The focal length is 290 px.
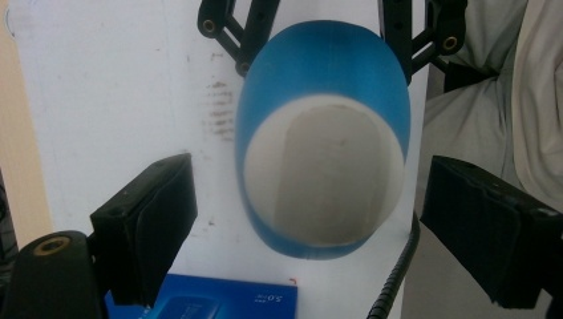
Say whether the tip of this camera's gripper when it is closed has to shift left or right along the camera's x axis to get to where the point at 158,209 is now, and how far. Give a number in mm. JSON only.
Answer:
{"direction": "left", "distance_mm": 43}

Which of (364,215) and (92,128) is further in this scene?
(92,128)

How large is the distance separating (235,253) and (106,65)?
292 mm

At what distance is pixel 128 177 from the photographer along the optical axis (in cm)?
38.5

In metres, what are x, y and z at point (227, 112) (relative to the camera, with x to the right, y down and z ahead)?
(-0.064, -0.057, 0.350)

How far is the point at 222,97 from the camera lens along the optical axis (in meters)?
0.347

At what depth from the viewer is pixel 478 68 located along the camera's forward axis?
47.2 cm

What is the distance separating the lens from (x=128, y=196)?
0.240ft

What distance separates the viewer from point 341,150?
0.073 metres

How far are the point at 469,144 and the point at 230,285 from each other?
40.9 centimetres

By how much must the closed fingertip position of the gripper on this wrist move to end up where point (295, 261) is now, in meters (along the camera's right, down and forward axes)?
(0.009, 0.129, 0.269)

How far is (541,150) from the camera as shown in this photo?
39.2cm

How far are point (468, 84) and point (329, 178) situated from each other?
556 mm

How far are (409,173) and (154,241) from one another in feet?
1.067

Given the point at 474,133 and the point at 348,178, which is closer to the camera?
the point at 348,178

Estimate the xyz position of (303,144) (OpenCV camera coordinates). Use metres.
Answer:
(0.006, -0.004, 0.074)

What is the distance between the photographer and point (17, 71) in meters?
0.380

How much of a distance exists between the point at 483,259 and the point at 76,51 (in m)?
0.449

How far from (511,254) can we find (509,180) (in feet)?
1.572

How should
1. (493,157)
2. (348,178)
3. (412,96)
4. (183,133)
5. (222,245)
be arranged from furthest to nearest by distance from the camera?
1. (493,157)
2. (222,245)
3. (183,133)
4. (412,96)
5. (348,178)

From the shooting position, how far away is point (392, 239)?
360mm

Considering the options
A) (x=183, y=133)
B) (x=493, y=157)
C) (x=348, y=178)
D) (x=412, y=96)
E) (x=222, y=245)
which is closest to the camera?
(x=348, y=178)

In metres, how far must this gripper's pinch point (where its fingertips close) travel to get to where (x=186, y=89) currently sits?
0.284

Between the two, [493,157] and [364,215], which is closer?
[364,215]

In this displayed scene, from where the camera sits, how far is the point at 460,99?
18.22 inches

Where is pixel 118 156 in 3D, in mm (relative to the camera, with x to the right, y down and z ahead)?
(-215, -4, 380)

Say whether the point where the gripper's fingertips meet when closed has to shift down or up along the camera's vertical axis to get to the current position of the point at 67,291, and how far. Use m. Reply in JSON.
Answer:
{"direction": "down", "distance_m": 0.017}
